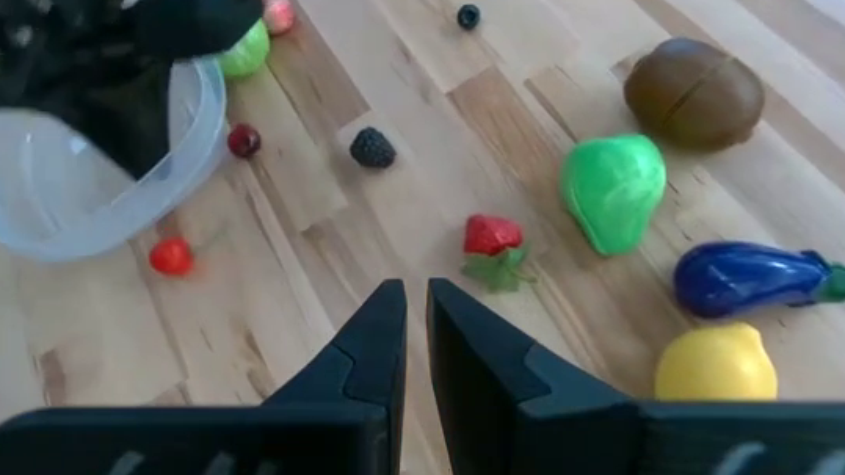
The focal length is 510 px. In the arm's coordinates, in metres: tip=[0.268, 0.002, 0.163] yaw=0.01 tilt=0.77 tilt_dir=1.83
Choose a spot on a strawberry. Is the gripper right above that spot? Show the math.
Strawberry: at (491, 235)
Spot straight below the gripper: (468, 368)
Offset right in the image ≈ 0.017 m
Offset up in the image ≈ 0.063 m
Image right, in the arm's axes = (cos(yaw), sin(yaw)) = (cos(0.01), sin(0.01)) = (1.000, 0.010)
Image up, in the arm's axes = (-sin(yaw), cos(yaw)) = (-0.010, 1.000)
Move = offset right * image right + offset up * image up = 0.017 * (1.000, 0.010) + 0.063 * (-0.010, 1.000) = (0.016, 0.063) m
Target = tip + move = (0.268, 0.002) + (0.016, 0.063) = (0.284, 0.065) m
Distance to move = sqrt(0.016^2 + 0.063^2) = 0.065 m
Lined up (within 0.02 m)? 0.065 >= 0.02, so no
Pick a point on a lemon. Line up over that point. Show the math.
Lemon: at (715, 364)
Spot straight below the gripper: (468, 368)
Offset right in the image ≈ 0.107 m
Offset up in the image ≈ -0.003 m
Image right, in the arm's axes = (cos(yaw), sin(yaw)) = (cos(0.01), sin(0.01)) = (1.000, 0.010)
Image up, in the arm's axes = (-sin(yaw), cos(yaw)) = (-0.010, 1.000)
Move = offset right * image right + offset up * image up = 0.107 * (1.000, 0.010) + (-0.003) * (-0.010, 1.000) = (0.107, -0.002) m
Target = tip + move = (0.268, 0.002) + (0.107, -0.002) = (0.375, 0.000) m
Distance to move = sqrt(0.107^2 + (-0.002)^2) = 0.107 m
Already lined up (within 0.02 m)? 0.107 >= 0.02, so no
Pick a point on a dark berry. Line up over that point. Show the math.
Dark berry: at (373, 146)
Spot straight below the gripper: (468, 368)
Offset right in the image ≈ -0.047 m
Offset up in the image ≈ 0.126 m
Image right, in the arm's axes = (cos(yaw), sin(yaw)) = (cos(0.01), sin(0.01)) = (1.000, 0.010)
Image up, in the arm's axes = (-sin(yaw), cos(yaw)) = (-0.010, 1.000)
Move = offset right * image right + offset up * image up = -0.047 * (1.000, 0.010) + 0.126 * (-0.010, 1.000) = (-0.048, 0.126) m
Target = tip + move = (0.268, 0.002) + (-0.048, 0.126) = (0.220, 0.128) m
Distance to move = sqrt((-0.048)^2 + 0.126^2) = 0.135 m
Already lined up (within 0.02 m)? 0.135 >= 0.02, so no
